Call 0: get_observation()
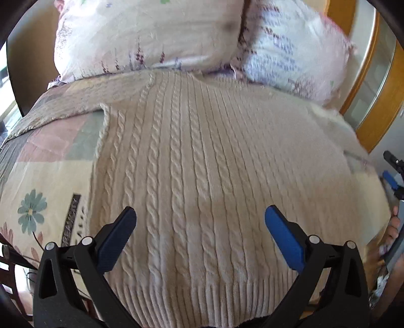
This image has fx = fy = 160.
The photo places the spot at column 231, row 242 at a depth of 127mm.
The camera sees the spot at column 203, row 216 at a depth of 137mm.
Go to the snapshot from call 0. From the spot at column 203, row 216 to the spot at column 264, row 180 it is 89mm.
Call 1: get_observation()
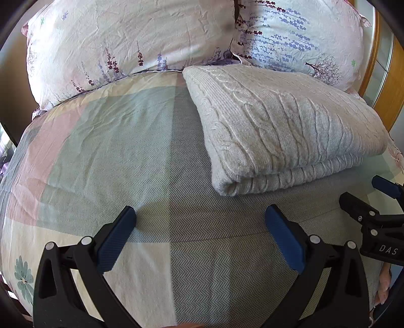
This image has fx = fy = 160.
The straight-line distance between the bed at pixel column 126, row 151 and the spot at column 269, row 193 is 133mm.
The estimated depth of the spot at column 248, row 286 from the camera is 74mm.
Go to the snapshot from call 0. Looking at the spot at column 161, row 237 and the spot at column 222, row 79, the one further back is the spot at column 222, row 79.
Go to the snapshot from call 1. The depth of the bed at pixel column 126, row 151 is 138mm.
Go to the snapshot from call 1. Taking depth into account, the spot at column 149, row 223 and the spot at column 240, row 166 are 72mm apart.
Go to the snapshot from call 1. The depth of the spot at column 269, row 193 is 114mm.
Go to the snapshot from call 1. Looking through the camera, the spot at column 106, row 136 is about 153mm away.
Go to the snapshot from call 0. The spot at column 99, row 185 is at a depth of 131mm.
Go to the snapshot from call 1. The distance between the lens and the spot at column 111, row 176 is 120mm.
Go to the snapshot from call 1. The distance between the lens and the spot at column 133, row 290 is 69mm.
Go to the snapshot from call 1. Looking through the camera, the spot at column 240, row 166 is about 87mm away.
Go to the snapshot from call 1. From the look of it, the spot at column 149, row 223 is 99mm from the camera.
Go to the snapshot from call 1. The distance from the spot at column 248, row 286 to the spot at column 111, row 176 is 135mm.
